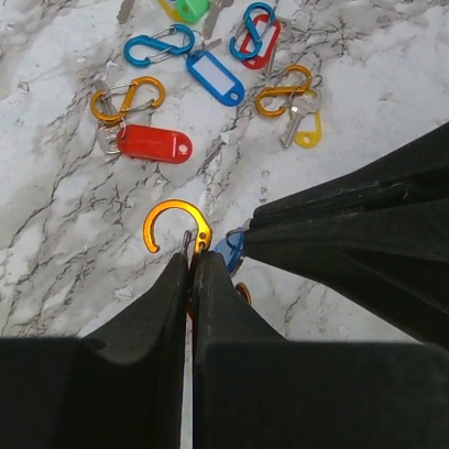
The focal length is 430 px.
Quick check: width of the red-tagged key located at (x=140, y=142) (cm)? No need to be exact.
2
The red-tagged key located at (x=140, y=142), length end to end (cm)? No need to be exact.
5
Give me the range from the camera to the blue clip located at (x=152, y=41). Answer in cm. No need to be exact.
30
